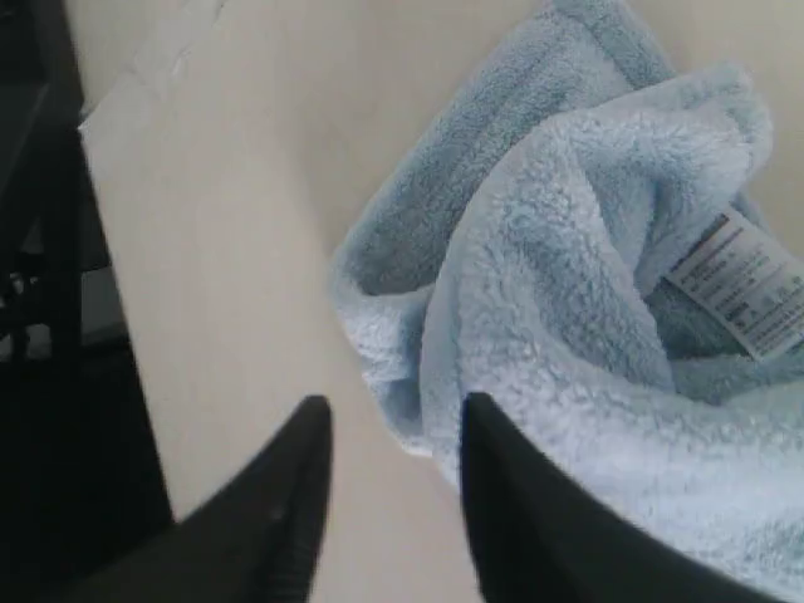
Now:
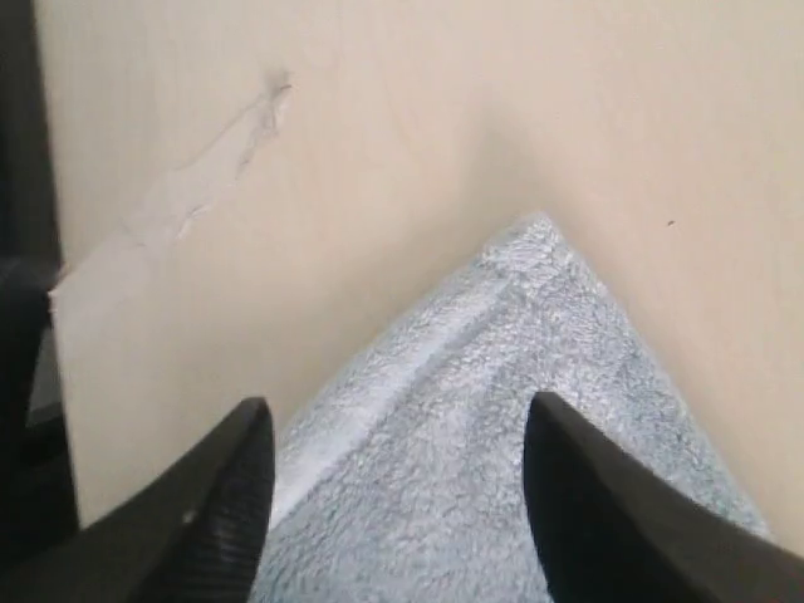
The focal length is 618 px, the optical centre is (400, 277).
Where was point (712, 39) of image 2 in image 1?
out of view
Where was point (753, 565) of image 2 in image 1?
on the gripper
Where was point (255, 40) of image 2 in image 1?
out of view
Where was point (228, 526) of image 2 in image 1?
on the gripper
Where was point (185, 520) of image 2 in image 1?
on the gripper
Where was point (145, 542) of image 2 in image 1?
on the gripper
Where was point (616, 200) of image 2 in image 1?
out of view
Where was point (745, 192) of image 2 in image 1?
out of view
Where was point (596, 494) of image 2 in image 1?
on the gripper
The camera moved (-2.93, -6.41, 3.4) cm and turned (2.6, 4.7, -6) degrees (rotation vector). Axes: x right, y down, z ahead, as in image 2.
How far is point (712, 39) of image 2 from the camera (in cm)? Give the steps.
Match in image 1: out of view, so can't triangulate
Depth ≈ 21.1 cm
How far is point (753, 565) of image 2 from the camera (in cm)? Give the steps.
Match in image 1: it moves with the camera, so can't triangulate
Depth ≈ 6.7 cm
